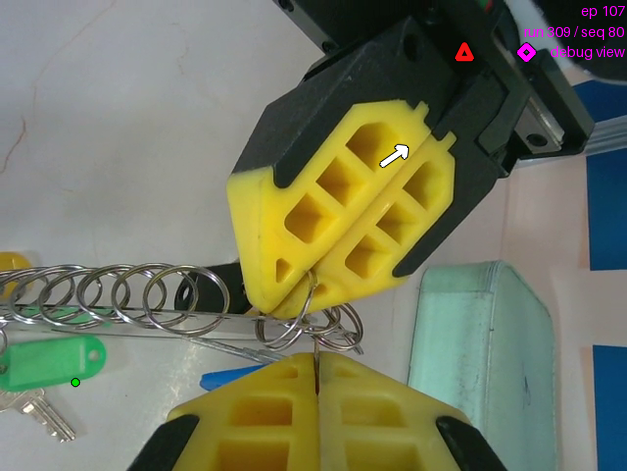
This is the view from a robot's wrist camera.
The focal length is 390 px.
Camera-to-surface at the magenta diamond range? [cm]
Around 10.7 centimeters.
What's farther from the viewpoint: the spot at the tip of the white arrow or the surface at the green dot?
The surface at the green dot, I'd say.
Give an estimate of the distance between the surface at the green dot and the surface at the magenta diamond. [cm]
About 24.2 centimeters, straight-line.
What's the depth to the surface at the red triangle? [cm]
Estimated at 9.4 centimeters.
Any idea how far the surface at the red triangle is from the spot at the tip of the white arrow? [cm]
Around 2.9 centimeters, point to point.
